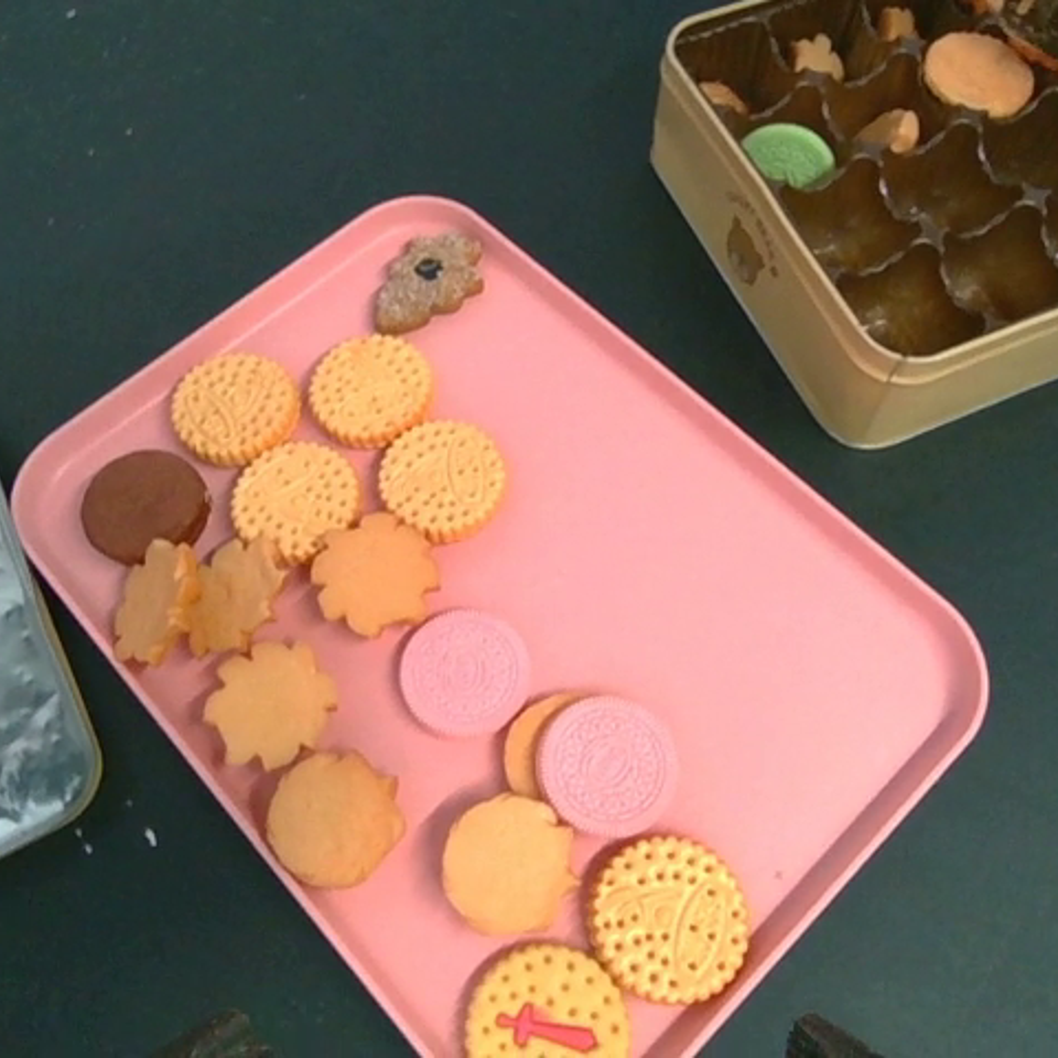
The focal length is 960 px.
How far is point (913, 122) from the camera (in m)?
0.38
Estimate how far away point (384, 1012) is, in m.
0.29
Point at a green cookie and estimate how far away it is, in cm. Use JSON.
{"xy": [790, 153], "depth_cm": 37.0}
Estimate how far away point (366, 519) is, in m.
0.34
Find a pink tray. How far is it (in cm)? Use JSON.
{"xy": [697, 594], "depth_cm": 33.7}
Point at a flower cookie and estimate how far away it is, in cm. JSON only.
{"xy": [433, 276], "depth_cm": 39.0}
